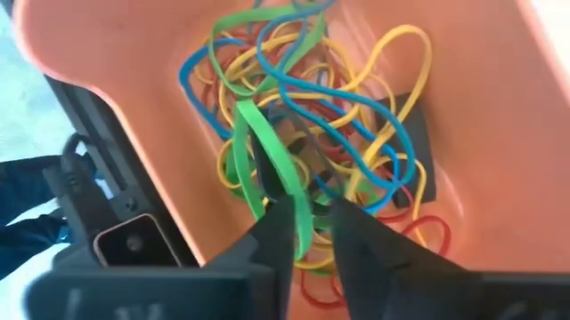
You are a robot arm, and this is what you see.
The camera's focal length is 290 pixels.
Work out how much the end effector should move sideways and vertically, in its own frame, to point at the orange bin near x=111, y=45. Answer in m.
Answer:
Move 0.084m left and 0.059m up.
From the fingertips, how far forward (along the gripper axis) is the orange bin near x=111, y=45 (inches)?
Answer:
1.5in or so.
